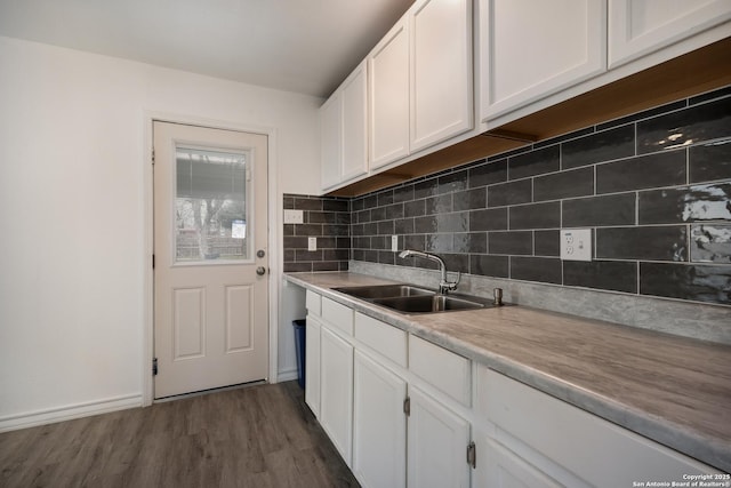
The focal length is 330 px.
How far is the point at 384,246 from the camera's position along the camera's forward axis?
243 cm

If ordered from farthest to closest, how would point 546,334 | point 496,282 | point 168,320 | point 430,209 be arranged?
point 168,320, point 430,209, point 496,282, point 546,334

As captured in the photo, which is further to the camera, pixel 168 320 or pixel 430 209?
pixel 168 320

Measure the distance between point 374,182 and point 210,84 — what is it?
1514mm

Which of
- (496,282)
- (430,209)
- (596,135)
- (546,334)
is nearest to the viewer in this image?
(546,334)

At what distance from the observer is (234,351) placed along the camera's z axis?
2.62m

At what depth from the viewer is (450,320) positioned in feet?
3.59

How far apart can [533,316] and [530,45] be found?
88cm

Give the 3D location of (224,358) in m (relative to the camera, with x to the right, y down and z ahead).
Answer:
(-1.10, 0.89, 2.58)

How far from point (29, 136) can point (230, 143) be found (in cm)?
118

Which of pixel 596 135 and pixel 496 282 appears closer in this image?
pixel 596 135

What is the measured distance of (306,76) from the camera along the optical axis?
252 cm

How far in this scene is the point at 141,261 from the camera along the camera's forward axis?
7.70 feet

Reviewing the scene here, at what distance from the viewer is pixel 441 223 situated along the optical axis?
6.05 ft

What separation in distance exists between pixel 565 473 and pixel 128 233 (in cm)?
270

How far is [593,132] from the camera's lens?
3.70ft

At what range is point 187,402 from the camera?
2387mm

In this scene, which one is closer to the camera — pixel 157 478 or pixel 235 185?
pixel 157 478

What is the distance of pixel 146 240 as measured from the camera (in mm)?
2342

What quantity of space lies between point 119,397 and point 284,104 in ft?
8.25

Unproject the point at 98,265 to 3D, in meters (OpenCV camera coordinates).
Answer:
(-1.81, 0.15, 2.24)

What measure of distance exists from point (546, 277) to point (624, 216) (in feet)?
1.10

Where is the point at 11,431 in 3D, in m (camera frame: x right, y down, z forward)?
(-2.17, 1.15, 2.03)
